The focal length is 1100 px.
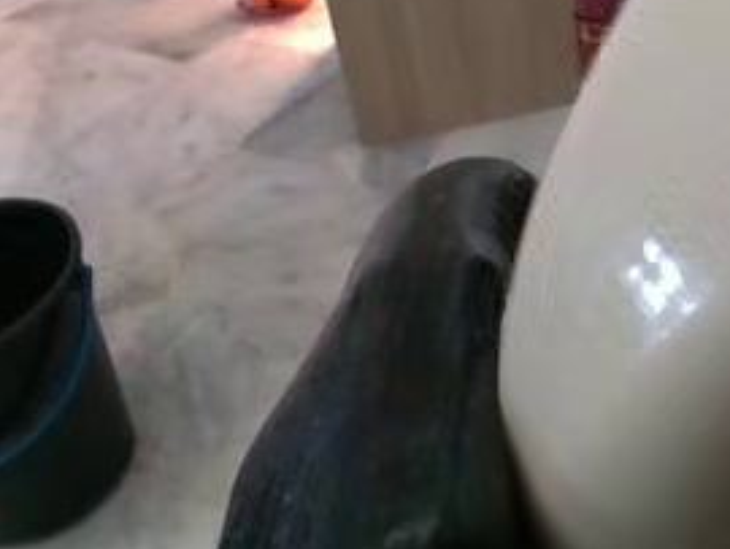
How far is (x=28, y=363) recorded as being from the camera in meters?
1.03

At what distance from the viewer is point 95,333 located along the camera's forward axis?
3.634 ft

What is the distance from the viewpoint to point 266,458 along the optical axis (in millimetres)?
66

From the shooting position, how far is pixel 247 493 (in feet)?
0.22

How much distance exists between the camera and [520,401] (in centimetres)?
6.3

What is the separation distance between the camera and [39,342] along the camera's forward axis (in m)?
1.03
